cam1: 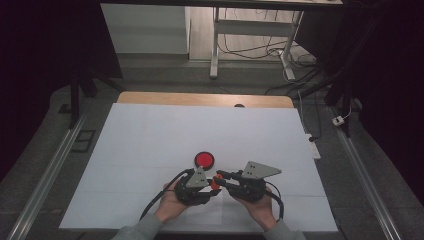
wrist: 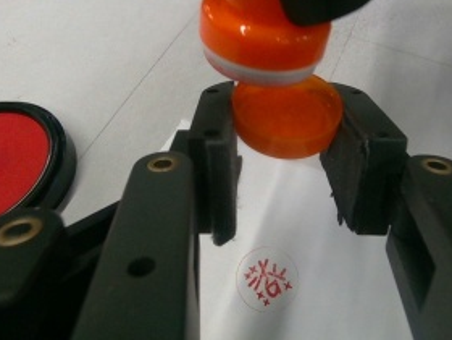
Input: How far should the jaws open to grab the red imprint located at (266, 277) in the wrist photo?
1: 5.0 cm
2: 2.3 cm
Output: 2
